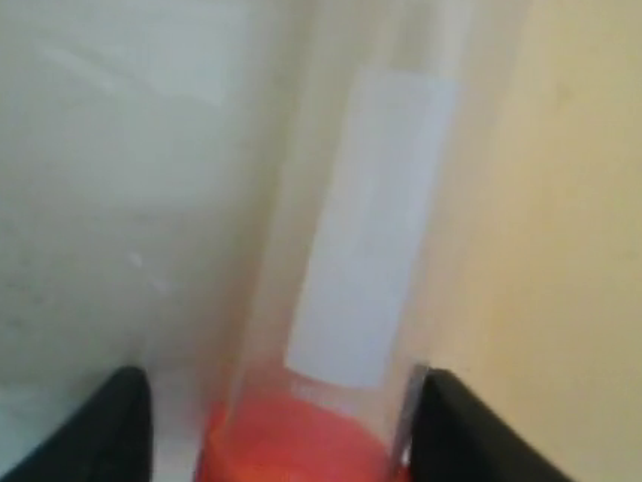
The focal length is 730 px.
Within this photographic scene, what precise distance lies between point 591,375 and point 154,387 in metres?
0.070

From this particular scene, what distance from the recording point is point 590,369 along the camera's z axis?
0.386 feet

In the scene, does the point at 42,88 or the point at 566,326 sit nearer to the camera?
the point at 42,88

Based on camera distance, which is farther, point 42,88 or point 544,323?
point 544,323

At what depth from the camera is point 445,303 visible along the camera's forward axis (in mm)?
130

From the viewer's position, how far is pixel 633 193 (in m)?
0.107

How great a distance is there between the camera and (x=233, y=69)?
10.7 centimetres

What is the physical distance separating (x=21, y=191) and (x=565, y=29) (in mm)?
82

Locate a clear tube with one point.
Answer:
(366, 199)

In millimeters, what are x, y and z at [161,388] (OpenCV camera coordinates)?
(-27, 25, 122)

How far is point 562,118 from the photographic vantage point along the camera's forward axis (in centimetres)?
11.4

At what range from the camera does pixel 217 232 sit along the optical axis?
116mm

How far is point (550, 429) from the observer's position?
12.6 cm

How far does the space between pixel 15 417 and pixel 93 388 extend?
0.040 ft

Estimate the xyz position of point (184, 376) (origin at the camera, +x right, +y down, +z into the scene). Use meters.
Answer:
(-0.023, 0.023, 0.123)

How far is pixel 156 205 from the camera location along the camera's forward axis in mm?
110
